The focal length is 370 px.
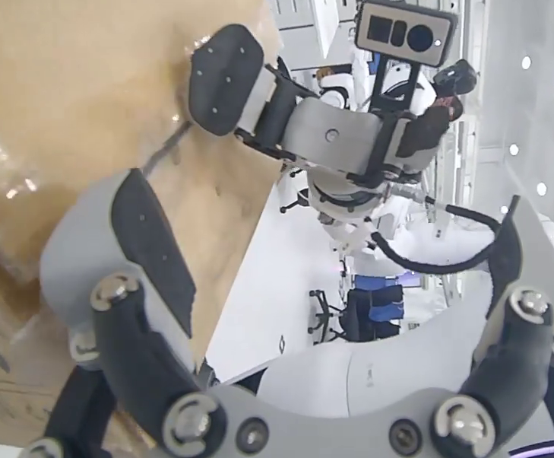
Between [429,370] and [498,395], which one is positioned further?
[429,370]

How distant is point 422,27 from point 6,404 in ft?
0.946

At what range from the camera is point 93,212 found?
0.305ft

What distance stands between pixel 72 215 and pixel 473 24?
23.162 ft

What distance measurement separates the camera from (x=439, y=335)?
553mm

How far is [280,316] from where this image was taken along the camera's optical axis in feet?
11.164

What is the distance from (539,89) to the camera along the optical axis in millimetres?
5207

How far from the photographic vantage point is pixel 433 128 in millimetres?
150

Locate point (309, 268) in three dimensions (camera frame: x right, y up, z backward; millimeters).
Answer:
(383, -442, -4227)

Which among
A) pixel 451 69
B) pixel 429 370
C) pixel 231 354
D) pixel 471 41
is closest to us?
pixel 429 370

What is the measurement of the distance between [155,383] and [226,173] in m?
0.184

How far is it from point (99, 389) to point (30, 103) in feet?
0.283

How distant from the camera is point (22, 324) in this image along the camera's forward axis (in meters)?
0.120

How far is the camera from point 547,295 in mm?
79

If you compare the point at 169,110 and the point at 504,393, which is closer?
the point at 504,393

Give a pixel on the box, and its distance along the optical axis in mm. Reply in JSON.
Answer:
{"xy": [23, 7], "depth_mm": 111}

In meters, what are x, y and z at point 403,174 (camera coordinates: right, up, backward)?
(0.069, 0.029, -0.191)

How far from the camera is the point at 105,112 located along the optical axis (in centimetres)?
14.3
